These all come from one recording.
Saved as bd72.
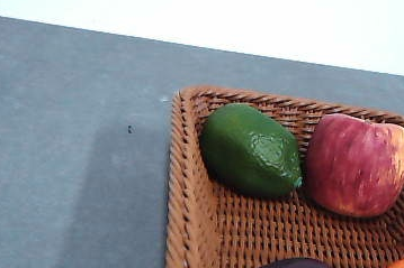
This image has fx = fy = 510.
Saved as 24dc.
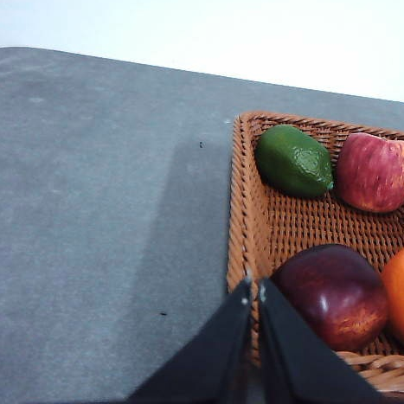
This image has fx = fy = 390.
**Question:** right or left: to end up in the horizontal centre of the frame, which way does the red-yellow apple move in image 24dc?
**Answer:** Left

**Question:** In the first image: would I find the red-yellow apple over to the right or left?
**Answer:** Right

